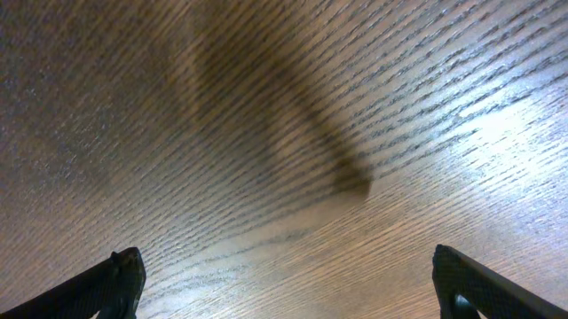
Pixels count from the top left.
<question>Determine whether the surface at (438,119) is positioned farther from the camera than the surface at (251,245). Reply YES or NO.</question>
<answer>NO</answer>
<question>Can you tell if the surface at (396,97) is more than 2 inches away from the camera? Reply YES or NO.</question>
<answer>YES</answer>
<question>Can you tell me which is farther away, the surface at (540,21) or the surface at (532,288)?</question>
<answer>the surface at (532,288)</answer>
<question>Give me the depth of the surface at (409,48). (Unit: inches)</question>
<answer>about 3.5 inches</answer>
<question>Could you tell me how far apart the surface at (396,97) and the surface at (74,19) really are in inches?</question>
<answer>about 4.1 inches</answer>
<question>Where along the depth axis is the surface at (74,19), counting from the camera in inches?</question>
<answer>about 3.5 inches</answer>
